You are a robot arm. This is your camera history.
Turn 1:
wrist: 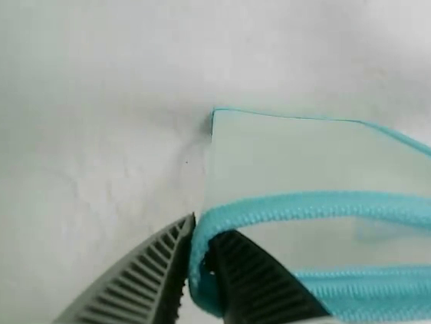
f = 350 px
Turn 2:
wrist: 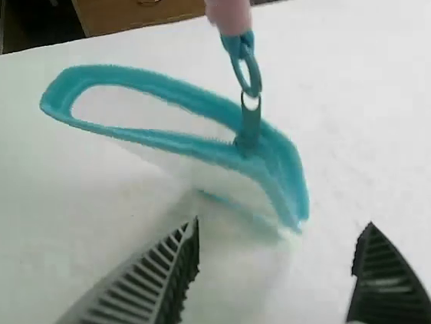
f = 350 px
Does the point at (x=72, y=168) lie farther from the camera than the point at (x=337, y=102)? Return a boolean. false
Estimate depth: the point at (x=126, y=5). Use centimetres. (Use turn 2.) around 126.8 cm
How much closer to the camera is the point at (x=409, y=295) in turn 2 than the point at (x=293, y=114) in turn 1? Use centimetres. 16.8 cm
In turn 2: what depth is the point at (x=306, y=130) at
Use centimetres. around 37.2 cm
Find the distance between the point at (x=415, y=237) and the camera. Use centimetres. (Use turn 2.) around 34.0 cm
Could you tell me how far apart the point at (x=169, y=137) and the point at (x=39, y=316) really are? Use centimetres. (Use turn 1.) around 18.0 cm
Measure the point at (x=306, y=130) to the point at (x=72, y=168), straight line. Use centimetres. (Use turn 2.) around 23.8 cm
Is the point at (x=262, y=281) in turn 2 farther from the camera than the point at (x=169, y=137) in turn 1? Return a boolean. true
